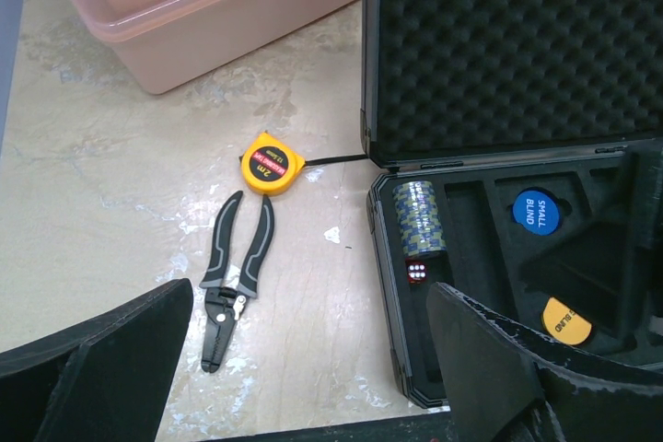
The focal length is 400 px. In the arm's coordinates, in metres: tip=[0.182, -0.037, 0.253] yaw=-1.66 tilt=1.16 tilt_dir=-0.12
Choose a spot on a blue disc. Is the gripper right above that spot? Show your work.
Blue disc: pixel (537, 212)
Going straight down, the gripper lands at: (302, 327)
Offset right in the picture ~ 0.235 m
Offset up in the picture ~ 0.113 m
Picture right, in the arm's axes = (cos(yaw), sin(yaw)) = (cos(-1.66), sin(-1.66)) = (-0.089, -0.996)
Picture up, in the arm's axes = (-sin(yaw), cos(yaw)) = (0.996, -0.089)
Move = offset right * picture right + offset up * picture up = 0.235 * (-0.089, -0.996) + 0.113 * (0.996, -0.089) = (0.092, -0.244) m
Target = tip + move = (0.182, -0.037) + (0.092, -0.244) = (0.274, -0.281) m
Length of the move = sqrt(0.092**2 + (-0.244)**2) = 0.261 m
Lined up (within 0.02 m)? 0.261 >= 0.02, so no
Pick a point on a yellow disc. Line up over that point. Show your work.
Yellow disc: pixel (566, 326)
Going straight down, the gripper lands at: (302, 327)
Offset right in the picture ~ 0.248 m
Offset up in the picture ~ 0.001 m
Picture right, in the arm's axes = (cos(yaw), sin(yaw)) = (cos(-1.66), sin(-1.66)) = (-0.089, -0.996)
Picture up, in the arm's axes = (-sin(yaw), cos(yaw)) = (0.996, -0.089)
Move = offset right * picture right + offset up * picture up = 0.248 * (-0.089, -0.996) + 0.001 * (0.996, -0.089) = (-0.021, -0.247) m
Target = tip + move = (0.182, -0.037) + (-0.021, -0.247) = (0.161, -0.284) m
Length of the move = sqrt((-0.021)**2 + (-0.247)**2) = 0.248 m
Lined up before the move (within 0.02 m)? 0.248 >= 0.02, so no
